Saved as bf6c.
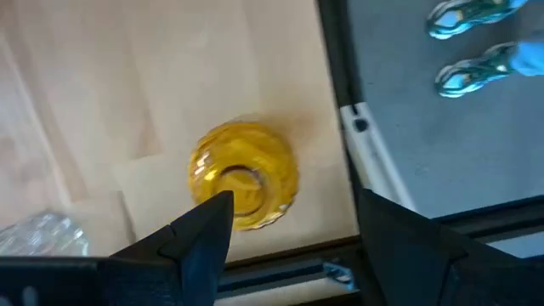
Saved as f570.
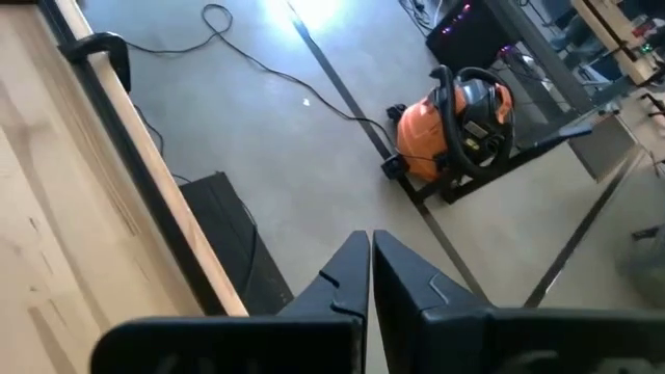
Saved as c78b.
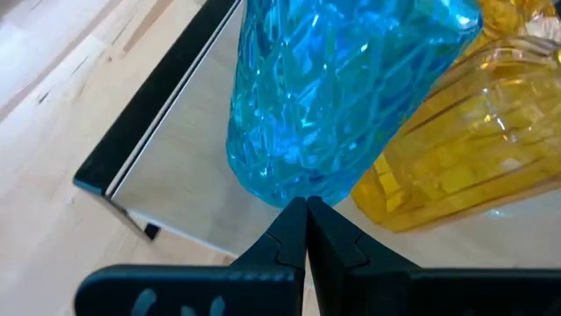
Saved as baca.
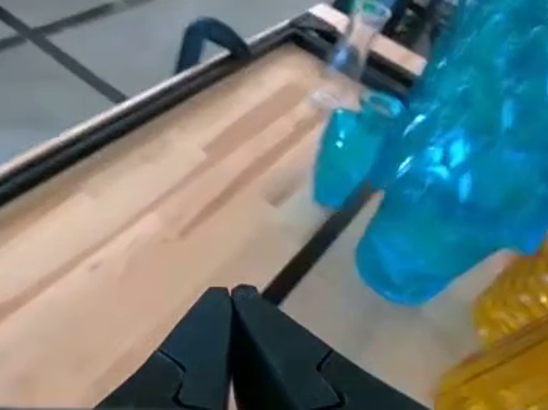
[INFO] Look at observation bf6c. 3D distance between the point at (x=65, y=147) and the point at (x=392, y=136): 26.0 centimeters.
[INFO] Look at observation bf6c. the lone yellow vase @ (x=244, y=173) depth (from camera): 13.3 centimeters.
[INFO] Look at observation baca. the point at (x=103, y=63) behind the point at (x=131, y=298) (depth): 168.0 centimeters.
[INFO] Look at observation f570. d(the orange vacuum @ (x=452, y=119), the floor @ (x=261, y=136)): 88.0 centimeters.
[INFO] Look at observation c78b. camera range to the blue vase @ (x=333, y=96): 7.6 centimeters.
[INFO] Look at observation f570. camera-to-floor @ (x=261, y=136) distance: 157.7 centimeters.
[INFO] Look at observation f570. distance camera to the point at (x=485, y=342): 3.9 centimeters.
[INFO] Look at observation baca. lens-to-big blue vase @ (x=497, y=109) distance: 20.1 centimeters.
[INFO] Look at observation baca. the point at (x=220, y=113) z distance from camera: 64.8 centimeters.
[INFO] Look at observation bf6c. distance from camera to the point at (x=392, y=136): 21.8 centimeters.
